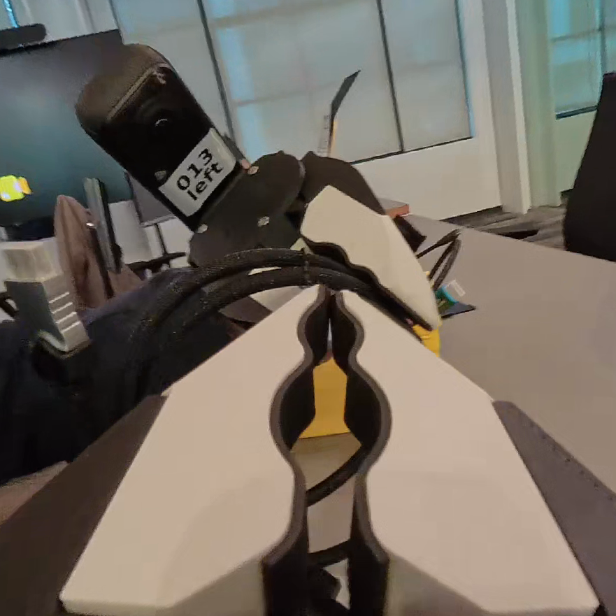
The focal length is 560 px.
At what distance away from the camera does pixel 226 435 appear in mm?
86

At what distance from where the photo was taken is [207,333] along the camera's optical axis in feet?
1.162

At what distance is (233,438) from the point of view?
8.6cm

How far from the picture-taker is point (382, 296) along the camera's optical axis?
0.216m

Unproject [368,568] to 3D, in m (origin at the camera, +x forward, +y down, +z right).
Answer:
(0.070, 0.034, 0.008)

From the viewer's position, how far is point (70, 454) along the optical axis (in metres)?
0.434

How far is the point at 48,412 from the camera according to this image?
42.7cm

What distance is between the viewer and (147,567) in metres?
0.066

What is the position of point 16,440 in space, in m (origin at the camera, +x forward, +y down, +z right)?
(0.422, 0.103, -0.217)

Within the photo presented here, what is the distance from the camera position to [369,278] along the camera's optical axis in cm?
22.2

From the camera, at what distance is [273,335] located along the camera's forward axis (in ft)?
0.366
